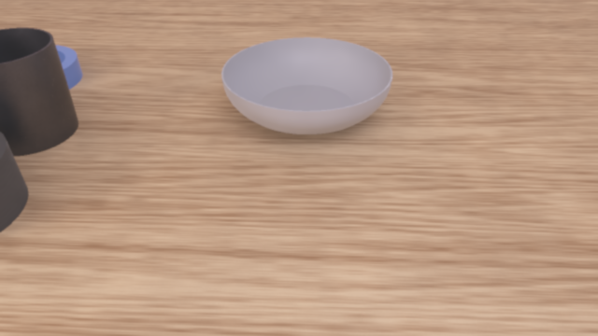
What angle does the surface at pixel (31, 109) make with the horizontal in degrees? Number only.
89
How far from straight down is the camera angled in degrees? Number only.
53
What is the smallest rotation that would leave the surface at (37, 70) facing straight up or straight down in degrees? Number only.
90
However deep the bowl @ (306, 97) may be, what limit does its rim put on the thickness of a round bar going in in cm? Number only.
16.3
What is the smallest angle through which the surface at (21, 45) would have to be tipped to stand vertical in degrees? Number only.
1
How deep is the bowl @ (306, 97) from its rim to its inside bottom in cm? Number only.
4.2
